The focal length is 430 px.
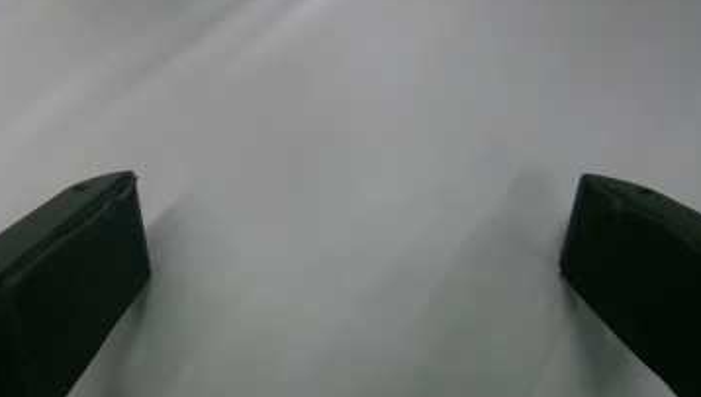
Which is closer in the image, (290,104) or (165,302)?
(165,302)

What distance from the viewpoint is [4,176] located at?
101 mm

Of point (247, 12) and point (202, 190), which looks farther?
point (247, 12)

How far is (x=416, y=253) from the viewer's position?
100mm

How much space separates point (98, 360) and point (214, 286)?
0.03m

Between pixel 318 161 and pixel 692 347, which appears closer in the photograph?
pixel 692 347

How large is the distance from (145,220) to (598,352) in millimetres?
106

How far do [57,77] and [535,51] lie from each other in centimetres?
13.6

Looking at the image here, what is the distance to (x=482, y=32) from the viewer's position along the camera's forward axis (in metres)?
0.13

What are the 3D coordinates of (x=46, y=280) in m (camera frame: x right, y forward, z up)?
(-0.041, 0.055, -0.011)

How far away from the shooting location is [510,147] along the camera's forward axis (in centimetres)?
11.3

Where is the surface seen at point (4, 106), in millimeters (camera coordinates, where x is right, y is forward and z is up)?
(-93, 108, 25)

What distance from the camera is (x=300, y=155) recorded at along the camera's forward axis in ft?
0.35

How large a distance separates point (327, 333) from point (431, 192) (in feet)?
0.14

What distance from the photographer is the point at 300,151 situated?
108 millimetres

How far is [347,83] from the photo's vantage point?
11.7cm

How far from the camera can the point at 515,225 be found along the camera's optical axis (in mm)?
104

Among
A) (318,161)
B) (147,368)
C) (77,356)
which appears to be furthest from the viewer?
(318,161)

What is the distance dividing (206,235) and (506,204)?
73 mm

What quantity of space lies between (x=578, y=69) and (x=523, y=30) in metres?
0.02

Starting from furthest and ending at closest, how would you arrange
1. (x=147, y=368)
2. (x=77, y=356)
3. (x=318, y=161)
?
(x=318, y=161) > (x=147, y=368) > (x=77, y=356)

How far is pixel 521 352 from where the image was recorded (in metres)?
0.09

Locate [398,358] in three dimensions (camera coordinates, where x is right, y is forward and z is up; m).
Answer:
(0.010, 0.091, -0.034)
